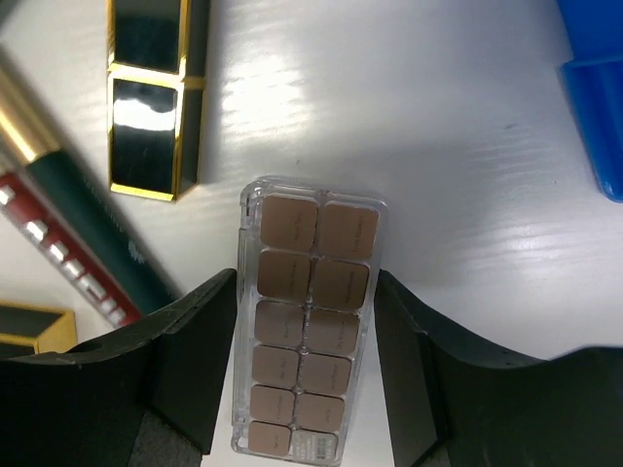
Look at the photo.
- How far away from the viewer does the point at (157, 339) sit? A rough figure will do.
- 8 cm
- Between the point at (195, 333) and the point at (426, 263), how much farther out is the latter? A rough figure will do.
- 5 cm
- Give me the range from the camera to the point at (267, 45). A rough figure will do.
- 12 cm
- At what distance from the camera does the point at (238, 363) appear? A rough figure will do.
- 15 cm
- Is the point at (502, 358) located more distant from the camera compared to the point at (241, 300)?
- No
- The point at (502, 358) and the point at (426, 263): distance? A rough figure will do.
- 8 cm
